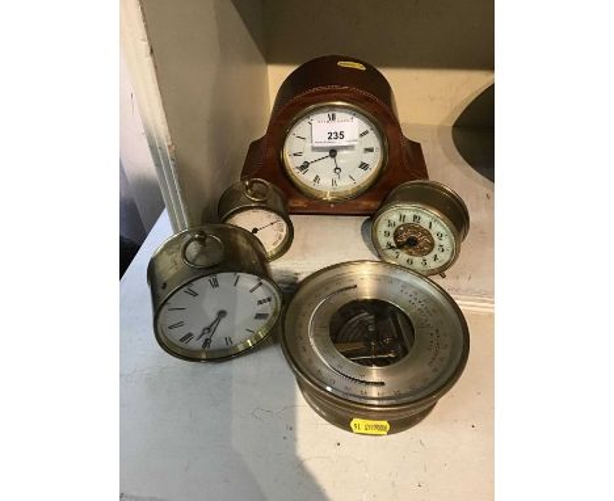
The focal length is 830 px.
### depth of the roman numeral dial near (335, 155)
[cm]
85.4 centimeters

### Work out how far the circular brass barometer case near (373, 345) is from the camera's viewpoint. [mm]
728 millimeters

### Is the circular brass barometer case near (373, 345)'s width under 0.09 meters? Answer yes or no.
no

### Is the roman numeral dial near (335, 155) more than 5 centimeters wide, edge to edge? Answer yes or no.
yes

